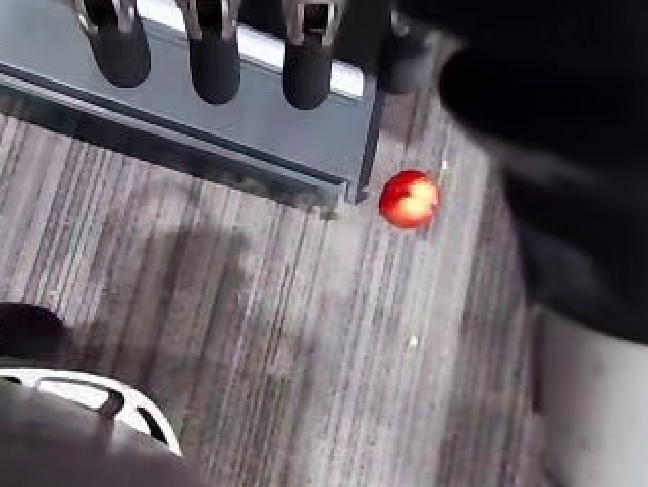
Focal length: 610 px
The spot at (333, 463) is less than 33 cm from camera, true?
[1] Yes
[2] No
2
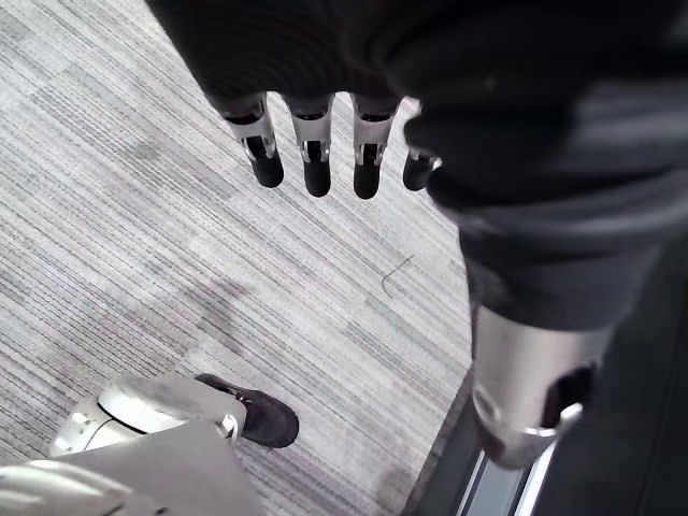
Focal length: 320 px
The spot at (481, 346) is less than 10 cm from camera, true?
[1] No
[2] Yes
2
